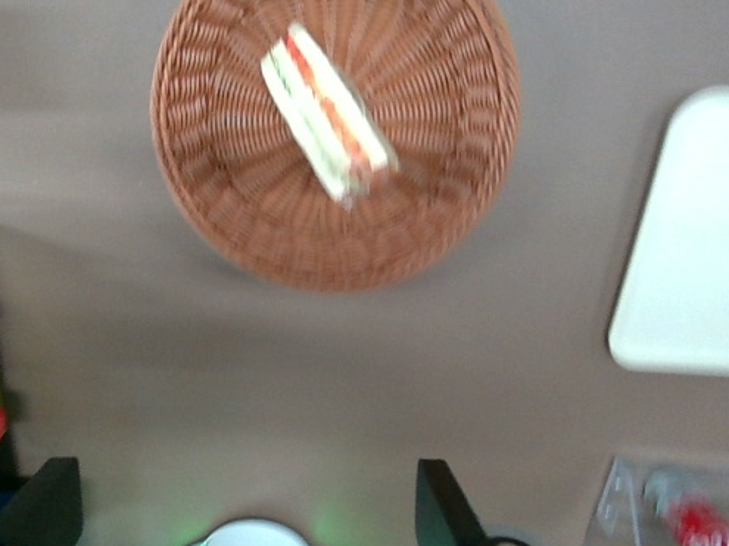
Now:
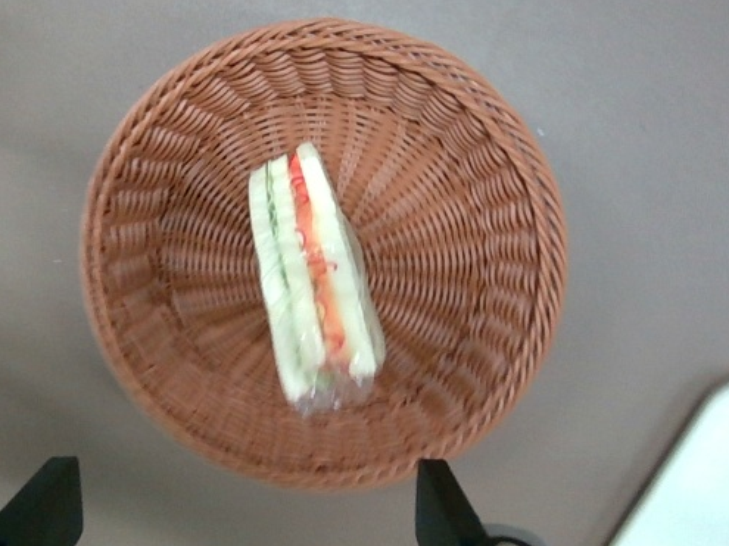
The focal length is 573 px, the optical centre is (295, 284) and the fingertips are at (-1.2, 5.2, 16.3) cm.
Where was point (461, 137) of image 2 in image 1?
out of view
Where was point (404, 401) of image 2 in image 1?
[428, 202]
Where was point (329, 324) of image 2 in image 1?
[347, 139]
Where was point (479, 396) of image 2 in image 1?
[479, 174]
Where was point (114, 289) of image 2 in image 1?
[190, 181]
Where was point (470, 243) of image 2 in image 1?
[441, 60]
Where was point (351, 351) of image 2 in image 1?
[367, 151]
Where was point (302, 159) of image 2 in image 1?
[294, 36]
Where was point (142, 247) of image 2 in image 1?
[199, 148]
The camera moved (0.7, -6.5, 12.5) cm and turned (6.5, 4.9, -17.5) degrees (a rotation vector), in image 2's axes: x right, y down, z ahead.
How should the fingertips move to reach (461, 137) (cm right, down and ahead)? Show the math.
Same point in image 1: out of view, so can't triangulate
Estimated depth ≈ 33.2 cm
Right of the camera = (x − centre x) × depth ÷ focal length = (461 − 295) × 33.2 ÷ 573 = 9.6 cm
Down from the camera = (y − centre y) × depth ÷ focal length = (137 − 284) × 33.2 ÷ 573 = -8.5 cm
From the fingertips = (right, down, depth) − fingertips = (9.6, -8.5, 33.2) − (-1.2, 5.2, 16.3) = (10.8, -13.7, 16.9) cm
If I closed now, would that point be between the fingertips? no
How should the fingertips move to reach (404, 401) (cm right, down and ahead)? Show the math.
Same point in image 1: (428, 202)
Lens distortion: small
With the camera's turn undone = (428, 202) rotated by (-6.5, -4.9, 17.5) degrees = (386, 303)
Shift in y = 303 − 401 = -98 px
Pixels from centre = 303 − 284 = 19 px
Depth = (focal length × move down − pixels from centre × move ahead) ÷ shift = (573 × (-6.5) − 19 × 12.5) ÷ (-98) = (-3724.5 − 237.5) ÷ (-98) = -3962 ÷ (-98) = 40.4 cm
Right of the camera = (x − centre x) × depth ÷ focal length = (404 − 295) × 40.4 ÷ 573 = 7.7 cm
Down from the camera = (y − centre y) × depth ÷ focal length = (401 − 284) × 40.4 ÷ 573 = 8.2 cm
From the fingertips = (right, down, depth) − fingertips = (7.7, 8.2, 40.4) − (-1.2, 5.2, 16.3) = (8.9, 3.0, 24.1) cm
If I closed now, would that point be between the fingertips? no
